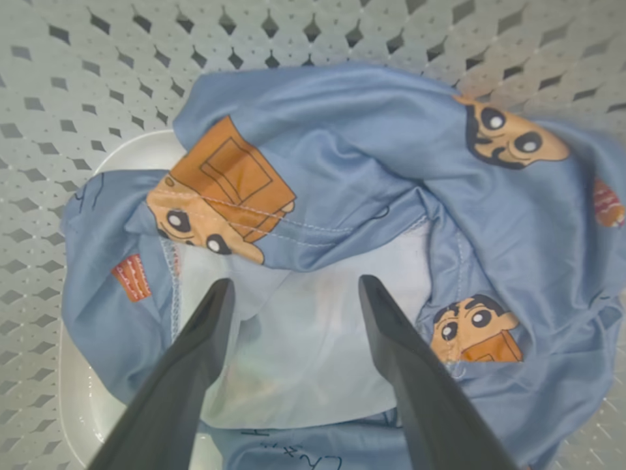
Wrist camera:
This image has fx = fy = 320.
(1) From the camera, how far is the clothes at <332, 196>? Reply in plain English.
Solution: I'd say 10.2cm.
(2) Could you estimate how far the point at <563, 177> is from the camera? Reply in plain English.
Solution: The camera is 10.8cm from the point at <563, 177>.
(3) What's the distance from my viewpoint to the point at <362, 346>? Reply in plain English.
Solution: The point at <362, 346> sits about 12.5cm away.
(4) What is the distance between the camera and the point at <251, 372>? Reply in plain English.
Solution: 11.2cm.
(5) Not the pixel distance, the real one: how far is the point at <324, 130> from the clothes at <332, 196>? Reply in plain English.
Solution: Somewhere around 2.0cm.
(6) Let me know the depth of the point at <324, 130>. Reply in plain English.
Solution: The camera is 9.6cm from the point at <324, 130>.
